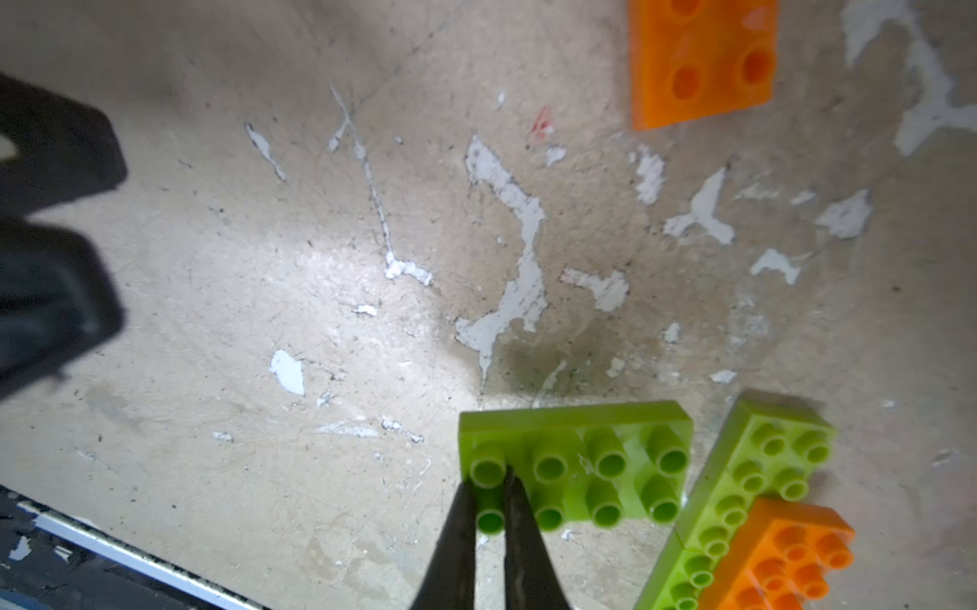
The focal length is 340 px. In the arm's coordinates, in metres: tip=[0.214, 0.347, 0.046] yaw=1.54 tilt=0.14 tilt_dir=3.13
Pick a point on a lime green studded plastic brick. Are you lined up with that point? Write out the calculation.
Lime green studded plastic brick: pixel (598, 460)
Where the gripper would land: (488, 499)
Offset right in the image ~ 0.029 m
Offset up in the image ~ 0.015 m
Image right, in the arm's axes = (cos(yaw), sin(yaw)) = (cos(1.54), sin(1.54)) = (0.031, 1.000)
Image up, in the arm's axes = (-sin(yaw), cos(yaw)) = (-1.000, 0.031)
Move = offset right * image right + offset up * image up = 0.029 * (0.031, 1.000) + 0.015 * (-1.000, 0.031) = (-0.014, 0.029) m
Goal = tip + move = (0.214, 0.347) + (-0.014, 0.029) = (0.200, 0.376) m
Distance to move = sqrt((-0.014)**2 + 0.029**2) = 0.032 m
Lined up (within 0.02 m)? 0.032 >= 0.02, so no
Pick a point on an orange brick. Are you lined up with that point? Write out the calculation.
Orange brick: pixel (703, 45)
Where the gripper would land: (488, 499)
Offset right in the image ~ 0.052 m
Offset up in the image ~ 0.107 m
Image right, in the arm's axes = (cos(yaw), sin(yaw)) = (cos(1.54), sin(1.54)) = (0.031, 1.000)
Image up, in the arm's axes = (-sin(yaw), cos(yaw)) = (-1.000, 0.031)
Move = offset right * image right + offset up * image up = 0.052 * (0.031, 1.000) + 0.107 * (-1.000, 0.031) = (-0.105, 0.055) m
Goal = tip + move = (0.214, 0.347) + (-0.105, 0.055) = (0.109, 0.402) m
Distance to move = sqrt((-0.105)**2 + 0.055**2) = 0.119 m
Lined up (within 0.02 m)? 0.119 >= 0.02, so no
